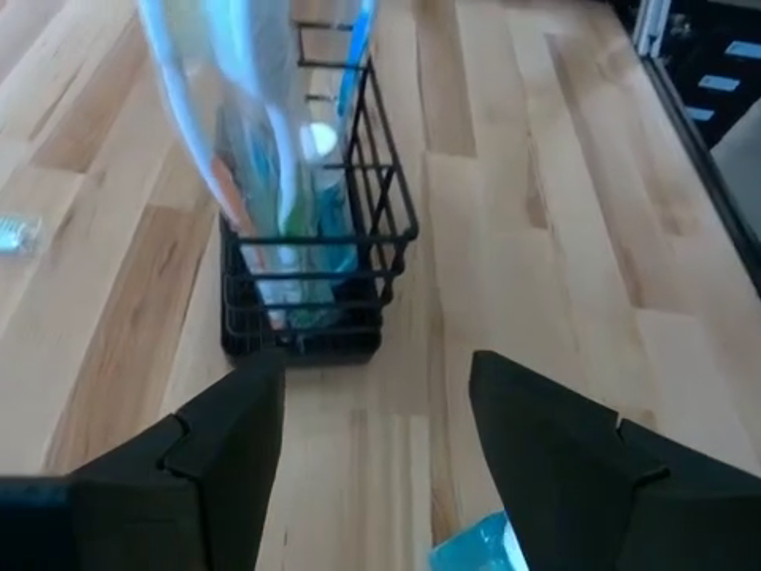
> How far must the end effector move forward until its tips are level with the toothbrushing station at 314,286? Roughly is fine.
12 cm
> Find the left/right offset of the toothbrushing station at 314,286 relative to the tips of the gripper. Roughly is fine.
Left: 2 cm
